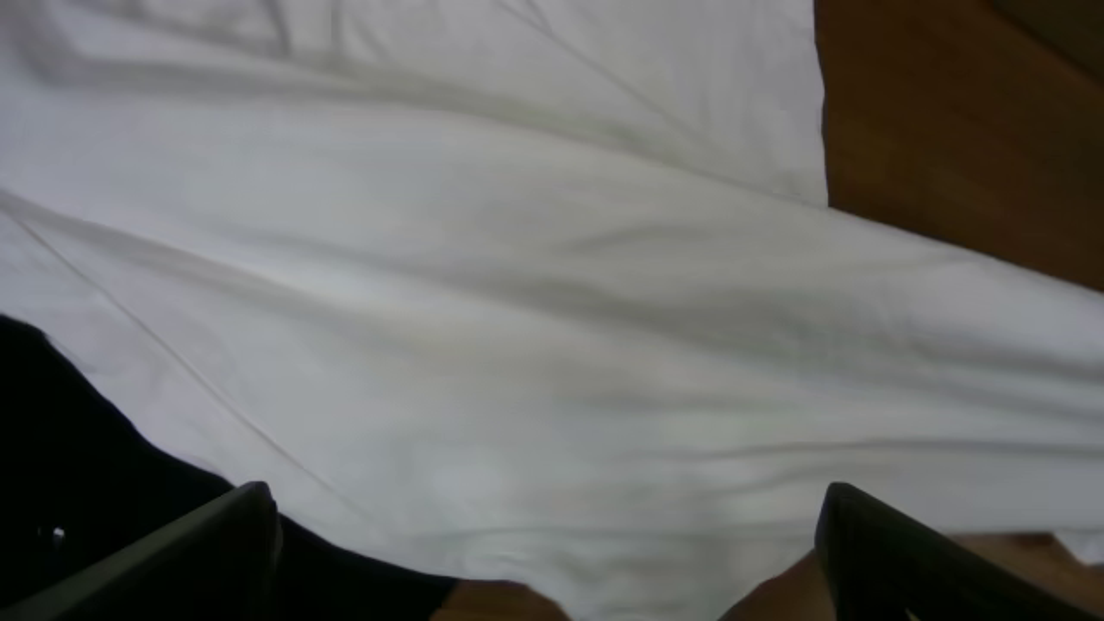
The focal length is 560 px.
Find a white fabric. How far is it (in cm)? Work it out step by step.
Pixel: (545, 354)
Endpoints: (477, 576), (590, 142)
Span in pixels = sqrt((590 - 477)**2 + (576 - 142)**2) = 448 px
Real span ~ 21.8 cm
Depth = focal length * real span / span in pixels = 560 * 21.8 / 448 = 27.2 cm
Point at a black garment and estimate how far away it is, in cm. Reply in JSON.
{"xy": [94, 490], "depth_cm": 21.1}
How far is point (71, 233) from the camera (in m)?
0.21
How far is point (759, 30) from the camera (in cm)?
33.3
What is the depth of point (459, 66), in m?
0.27
